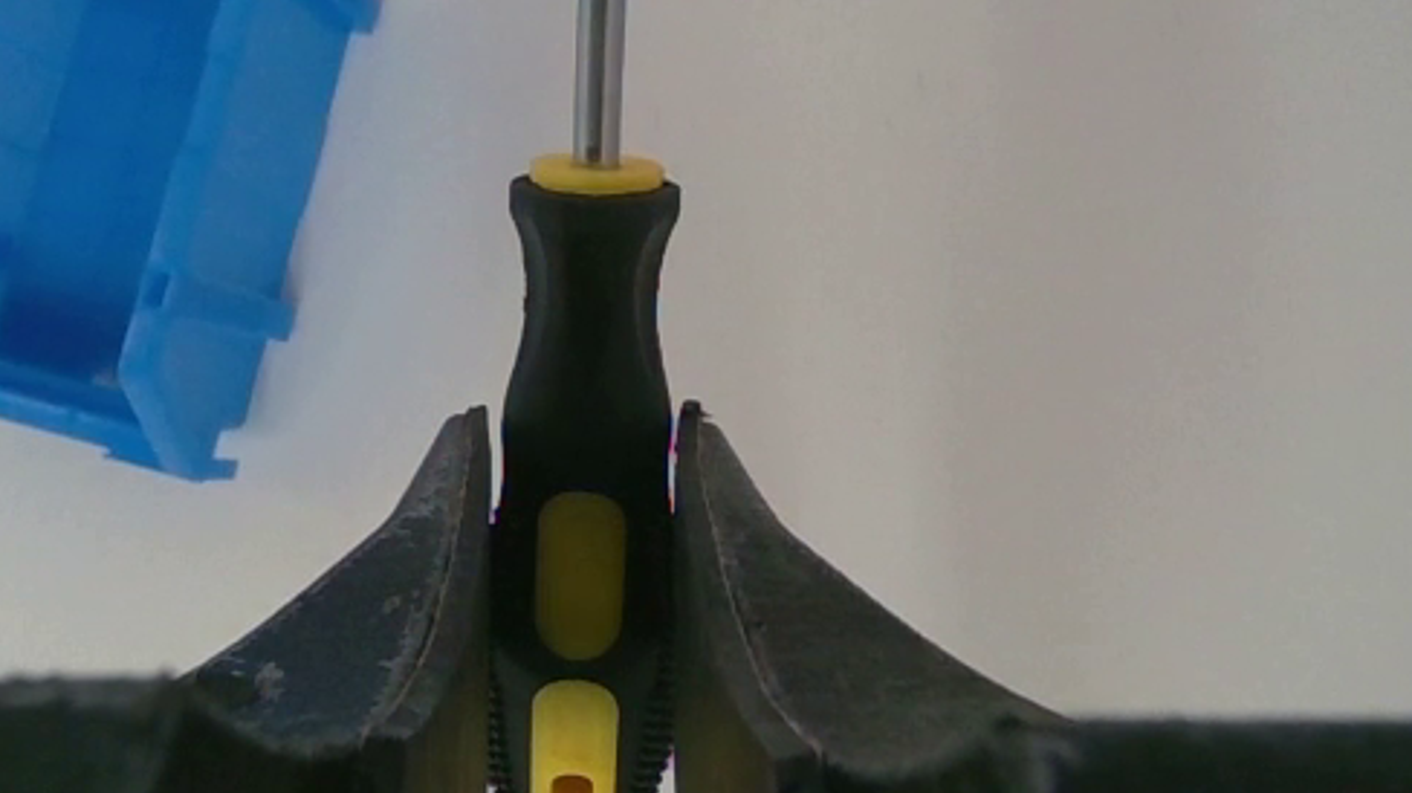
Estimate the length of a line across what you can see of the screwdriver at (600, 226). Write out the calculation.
Real size ≈ 1.6 cm
Edge pixels: (518, 225), (669, 228)
Apparent size = √((669 − 518)² + (228 − 225)²) = 151 px
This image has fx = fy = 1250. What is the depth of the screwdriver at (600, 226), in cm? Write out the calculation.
Distance from the camera = focal length × real size / apparent size = 1250 × 1.6 / 151 = 13.2 cm
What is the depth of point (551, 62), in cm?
52.2
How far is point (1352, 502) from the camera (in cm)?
45.2
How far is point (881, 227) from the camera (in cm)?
49.2
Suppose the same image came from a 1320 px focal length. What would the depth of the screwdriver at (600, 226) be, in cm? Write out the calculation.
Distance from the camera = focal length × real size / apparent size = 1320 × 1.6 / 151 = 14.0 cm
